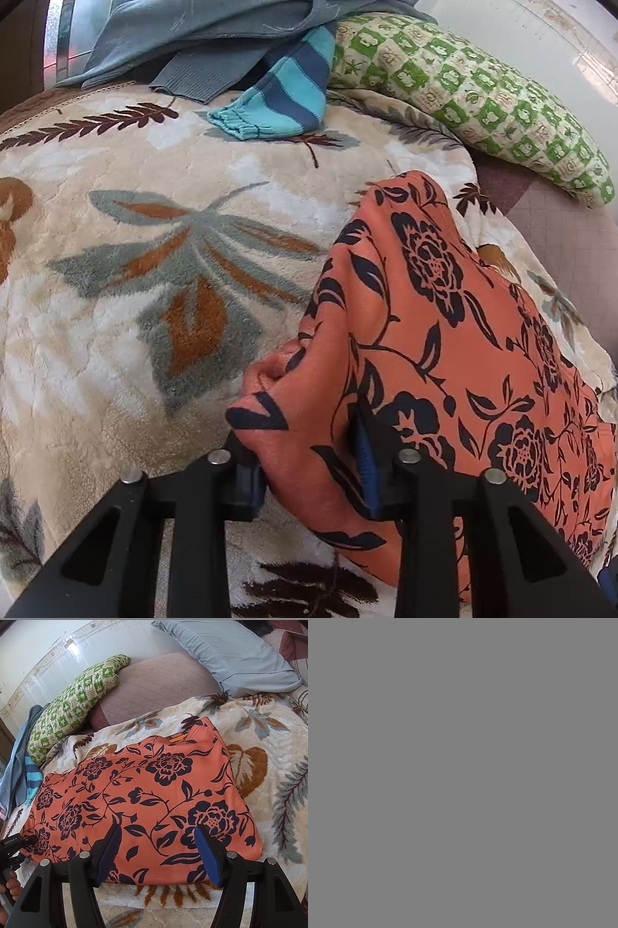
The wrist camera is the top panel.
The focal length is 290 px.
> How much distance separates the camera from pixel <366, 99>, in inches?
12.7 in
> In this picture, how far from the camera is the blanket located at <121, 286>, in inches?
4.8 in
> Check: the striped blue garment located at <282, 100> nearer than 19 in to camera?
yes
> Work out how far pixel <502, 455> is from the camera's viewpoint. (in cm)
13.6 cm
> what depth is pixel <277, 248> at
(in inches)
6.8 in
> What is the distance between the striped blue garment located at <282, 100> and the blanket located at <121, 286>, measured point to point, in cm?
26.8 cm
